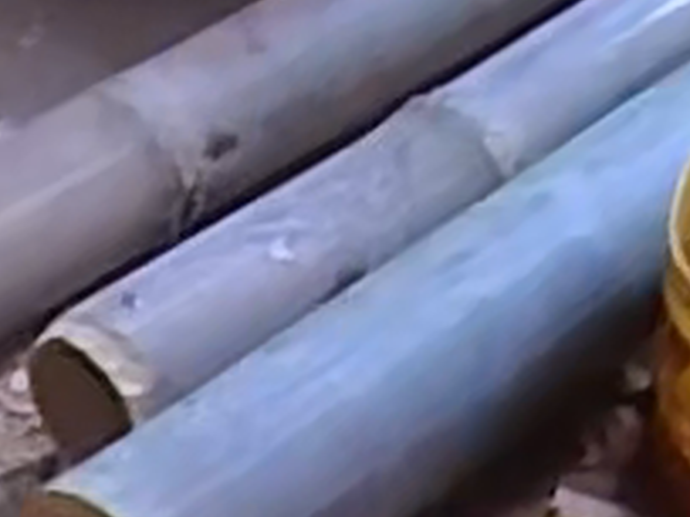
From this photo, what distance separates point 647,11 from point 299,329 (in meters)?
0.220

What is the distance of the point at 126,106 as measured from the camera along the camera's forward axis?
0.703m

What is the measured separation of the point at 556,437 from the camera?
0.625 m

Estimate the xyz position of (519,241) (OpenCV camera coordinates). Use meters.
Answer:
(0.054, -0.005, 0.622)

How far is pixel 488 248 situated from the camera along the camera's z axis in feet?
2.030

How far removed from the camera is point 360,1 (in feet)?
2.451

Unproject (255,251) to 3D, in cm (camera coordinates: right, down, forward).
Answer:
(-2.9, -0.2, 63.4)

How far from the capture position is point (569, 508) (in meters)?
0.624

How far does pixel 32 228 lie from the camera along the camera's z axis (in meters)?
0.670

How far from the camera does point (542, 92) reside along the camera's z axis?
703mm

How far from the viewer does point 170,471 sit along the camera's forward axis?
547 millimetres

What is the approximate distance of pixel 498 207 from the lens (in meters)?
0.640

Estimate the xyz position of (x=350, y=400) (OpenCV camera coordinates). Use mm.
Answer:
(1, 41, 569)
